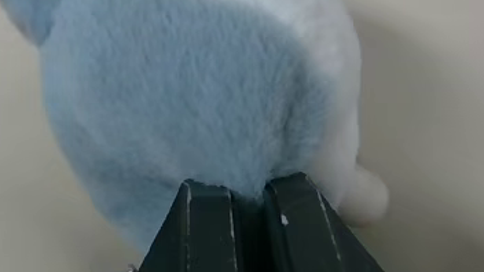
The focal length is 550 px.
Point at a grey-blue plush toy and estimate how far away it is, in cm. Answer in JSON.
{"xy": [200, 52], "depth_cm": 8.8}
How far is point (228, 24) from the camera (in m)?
0.088
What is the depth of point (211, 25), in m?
0.088
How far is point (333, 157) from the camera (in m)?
0.091
